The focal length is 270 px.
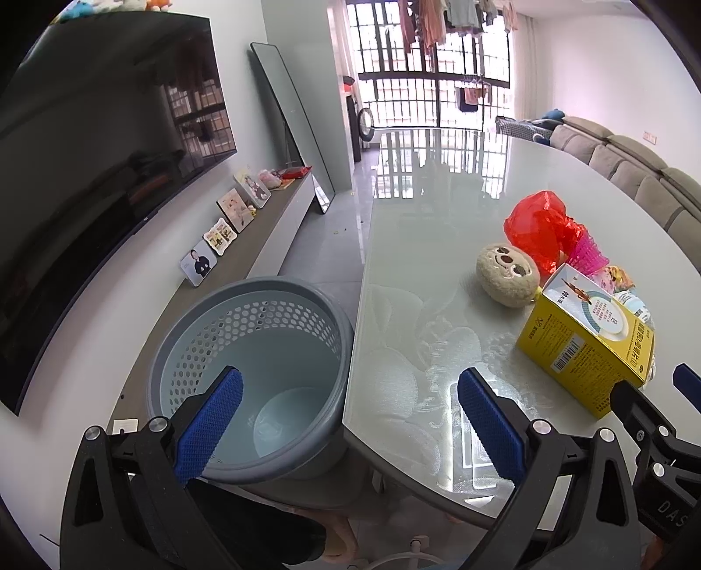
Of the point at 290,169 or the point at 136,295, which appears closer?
the point at 136,295

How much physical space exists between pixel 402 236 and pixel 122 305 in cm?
86.4

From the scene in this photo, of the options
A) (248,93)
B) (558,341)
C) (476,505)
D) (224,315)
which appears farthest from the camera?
(248,93)

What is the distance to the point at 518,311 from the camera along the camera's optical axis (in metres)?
0.23

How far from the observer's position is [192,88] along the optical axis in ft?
2.40

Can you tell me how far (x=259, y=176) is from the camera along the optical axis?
1.43 meters

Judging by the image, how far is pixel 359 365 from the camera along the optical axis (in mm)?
220

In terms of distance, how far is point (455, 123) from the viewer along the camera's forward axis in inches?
122.43

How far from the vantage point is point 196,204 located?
100.0 cm

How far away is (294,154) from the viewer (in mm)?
1818

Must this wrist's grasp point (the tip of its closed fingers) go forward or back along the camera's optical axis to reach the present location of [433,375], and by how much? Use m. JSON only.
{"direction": "forward", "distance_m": 0.072}

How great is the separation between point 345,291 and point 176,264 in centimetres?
82.1

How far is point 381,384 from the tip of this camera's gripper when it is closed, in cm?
8.6

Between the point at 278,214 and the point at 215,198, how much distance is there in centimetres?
33.4

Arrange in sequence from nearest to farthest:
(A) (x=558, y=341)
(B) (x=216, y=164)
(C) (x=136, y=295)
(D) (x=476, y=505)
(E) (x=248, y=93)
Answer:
(D) (x=476, y=505) < (A) (x=558, y=341) < (C) (x=136, y=295) < (B) (x=216, y=164) < (E) (x=248, y=93)

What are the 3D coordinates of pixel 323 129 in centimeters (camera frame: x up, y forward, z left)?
(137.2, 193.7, 23.2)

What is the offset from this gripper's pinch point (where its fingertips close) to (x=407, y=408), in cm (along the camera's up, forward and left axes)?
(-5.2, 5.6, -4.3)

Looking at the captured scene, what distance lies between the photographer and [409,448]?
16.3 centimetres

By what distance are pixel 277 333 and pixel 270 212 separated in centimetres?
105.5

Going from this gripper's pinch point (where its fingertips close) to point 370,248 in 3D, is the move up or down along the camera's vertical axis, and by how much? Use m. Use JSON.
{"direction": "up", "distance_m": 0.092}

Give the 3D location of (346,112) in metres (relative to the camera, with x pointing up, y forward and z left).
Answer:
(1.636, 2.040, 0.041)

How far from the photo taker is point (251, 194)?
1.29 metres

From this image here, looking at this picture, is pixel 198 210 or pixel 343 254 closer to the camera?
pixel 198 210

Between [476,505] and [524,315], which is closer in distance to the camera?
[476,505]

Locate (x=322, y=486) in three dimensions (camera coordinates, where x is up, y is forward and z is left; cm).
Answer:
(-32.6, 36.7, 4.8)

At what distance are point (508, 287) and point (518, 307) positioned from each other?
42 mm

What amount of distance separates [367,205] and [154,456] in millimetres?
2165
